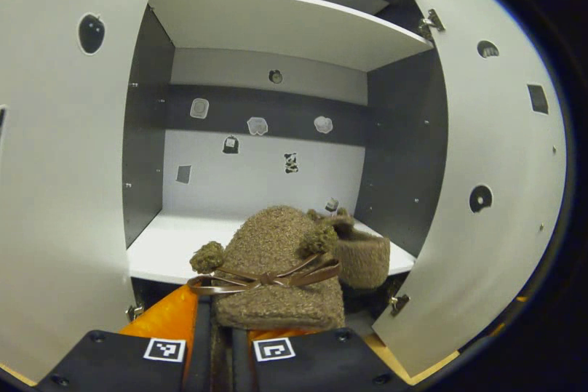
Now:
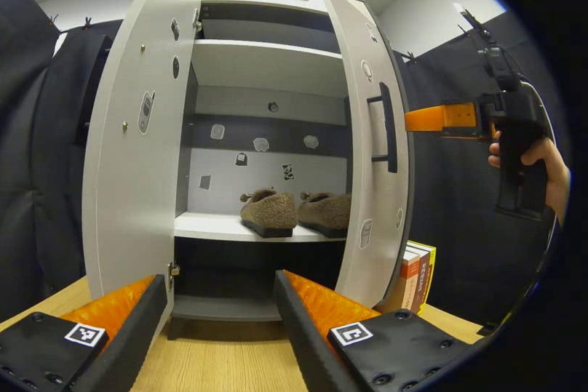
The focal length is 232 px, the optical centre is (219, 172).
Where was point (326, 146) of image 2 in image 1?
[342, 131]
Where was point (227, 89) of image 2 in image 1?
[214, 52]
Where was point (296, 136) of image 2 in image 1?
[304, 116]
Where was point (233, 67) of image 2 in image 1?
[220, 22]
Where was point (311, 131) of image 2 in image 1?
[324, 110]
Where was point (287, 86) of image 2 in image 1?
[296, 51]
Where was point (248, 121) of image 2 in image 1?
[241, 94]
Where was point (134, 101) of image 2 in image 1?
out of view
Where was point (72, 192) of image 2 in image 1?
hidden
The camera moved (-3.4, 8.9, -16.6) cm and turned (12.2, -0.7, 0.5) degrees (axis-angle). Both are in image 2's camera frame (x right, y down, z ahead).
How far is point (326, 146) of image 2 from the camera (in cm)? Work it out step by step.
In image 1: (342, 131)
Lens distortion: too large to triangulate
Estimated depth ~ 68.6 cm
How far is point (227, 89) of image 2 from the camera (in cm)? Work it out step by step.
In image 1: (214, 52)
Lens distortion: too large to triangulate
Estimated depth ~ 69.5 cm
